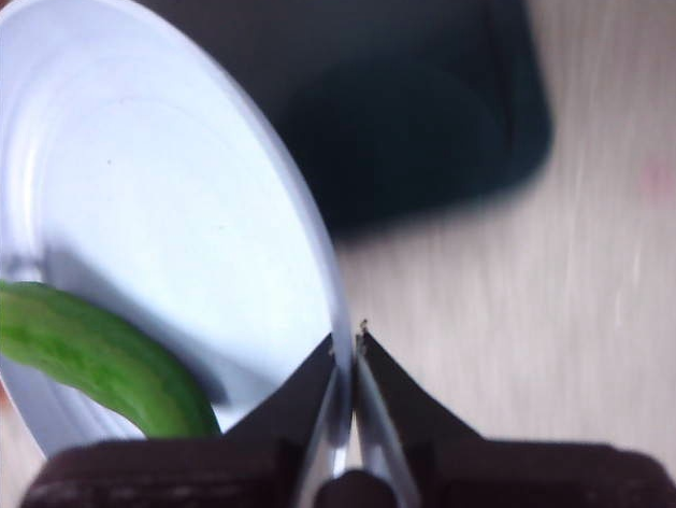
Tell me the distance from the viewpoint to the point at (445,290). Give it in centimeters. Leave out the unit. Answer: 21.1
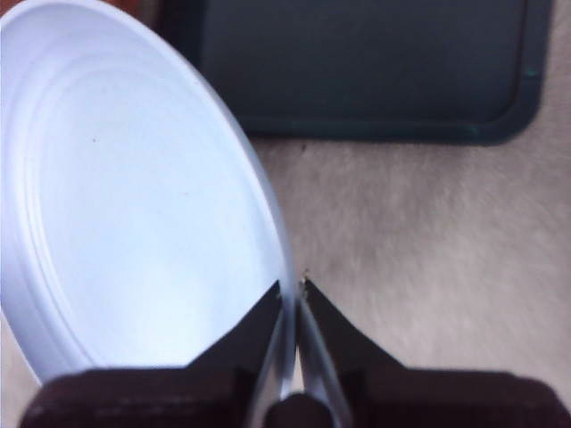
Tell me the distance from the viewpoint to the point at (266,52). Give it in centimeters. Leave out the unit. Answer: 28.0
